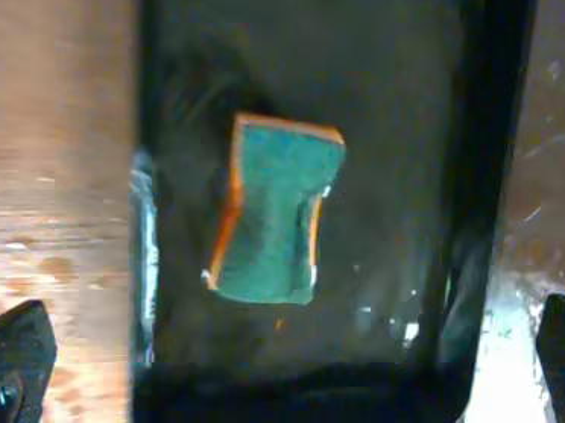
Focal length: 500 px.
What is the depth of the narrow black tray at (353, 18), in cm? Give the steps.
Real span ≈ 20.1 cm
Edges: (139, 158), (504, 173)
Span in the image = √((504 − 139)² + (173 − 158)²) = 365 px
Distance = focal length × real span / span in the image = 500 × 20.1 / 365 = 27.5 cm
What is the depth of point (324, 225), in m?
0.287
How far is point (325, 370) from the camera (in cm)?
30.5
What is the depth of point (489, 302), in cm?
31.8
